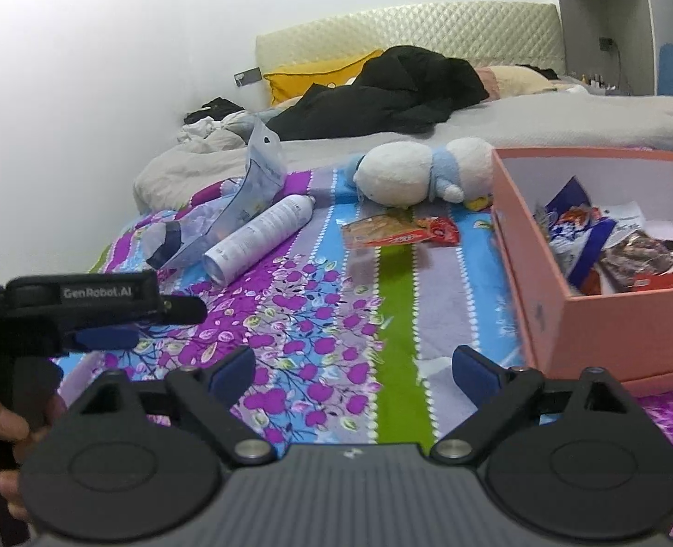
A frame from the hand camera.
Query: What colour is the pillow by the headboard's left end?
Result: The pillow there is yellow.
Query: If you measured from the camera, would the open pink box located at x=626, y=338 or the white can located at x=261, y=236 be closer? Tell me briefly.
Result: Going with the open pink box.
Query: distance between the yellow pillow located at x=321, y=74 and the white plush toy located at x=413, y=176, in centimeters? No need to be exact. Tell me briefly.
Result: Roughly 145cm.
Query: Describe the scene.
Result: A black gripper is held in front of a bed covered with a colourful striped and floral sheet. On the bed are a white cylindrical can, a clear plastic bag, snack packets, a plush toy and an open pink box with more packets inside. Behind them are rumpled bedding, pillows and a padded headboard.
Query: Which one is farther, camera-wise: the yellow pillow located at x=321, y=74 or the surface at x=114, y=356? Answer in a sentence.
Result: The yellow pillow located at x=321, y=74 is further.
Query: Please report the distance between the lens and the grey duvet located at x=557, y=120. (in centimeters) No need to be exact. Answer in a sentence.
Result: The grey duvet located at x=557, y=120 sits about 62cm away.
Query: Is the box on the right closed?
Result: No, the box on the right is open, with packets visible inside.
